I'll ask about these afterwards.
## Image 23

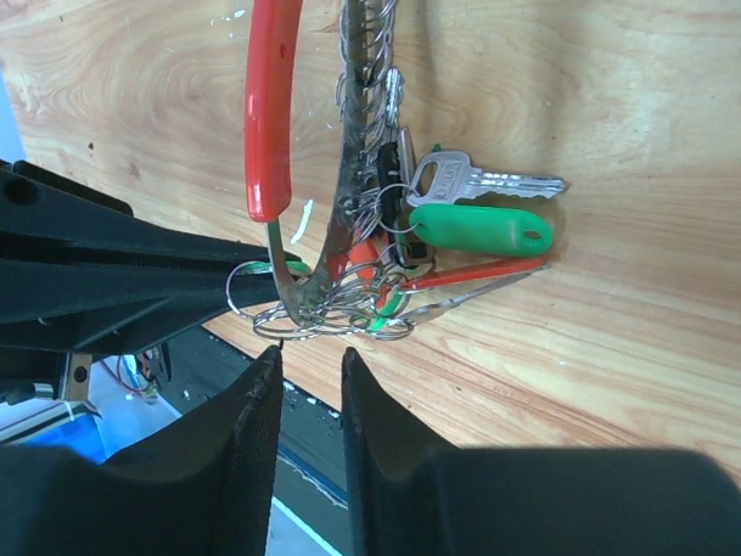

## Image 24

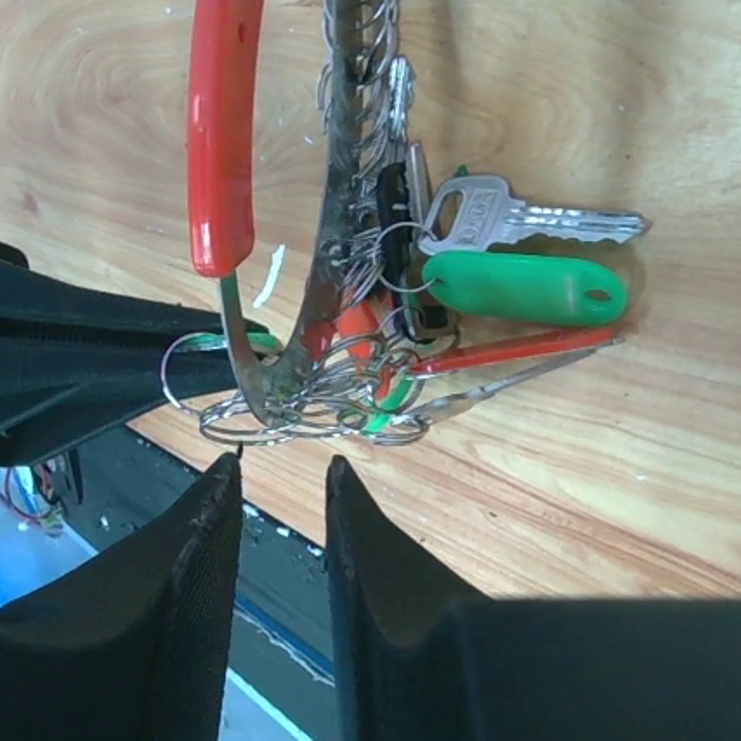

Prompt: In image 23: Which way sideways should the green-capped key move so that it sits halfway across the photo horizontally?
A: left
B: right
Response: A: left

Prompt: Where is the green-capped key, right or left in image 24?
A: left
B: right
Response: B: right

